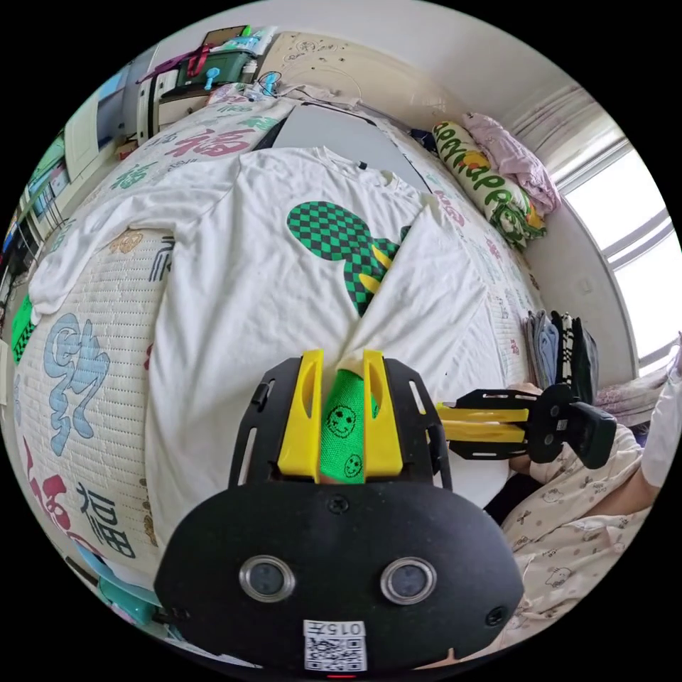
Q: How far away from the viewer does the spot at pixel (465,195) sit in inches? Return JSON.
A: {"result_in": 38.8}
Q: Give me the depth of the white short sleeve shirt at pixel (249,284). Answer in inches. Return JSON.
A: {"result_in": 9.2}
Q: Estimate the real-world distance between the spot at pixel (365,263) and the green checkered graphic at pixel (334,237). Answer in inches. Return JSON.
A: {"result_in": 2.7}
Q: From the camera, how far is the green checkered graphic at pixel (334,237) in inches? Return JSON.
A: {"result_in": 12.2}
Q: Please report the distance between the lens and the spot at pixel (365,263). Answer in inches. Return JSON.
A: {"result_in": 12.5}
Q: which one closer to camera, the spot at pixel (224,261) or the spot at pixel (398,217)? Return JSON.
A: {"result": "spot at pixel (224,261)"}
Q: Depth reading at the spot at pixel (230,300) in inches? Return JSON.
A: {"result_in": 8.7}
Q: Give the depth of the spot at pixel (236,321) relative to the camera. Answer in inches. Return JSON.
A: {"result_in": 8.6}
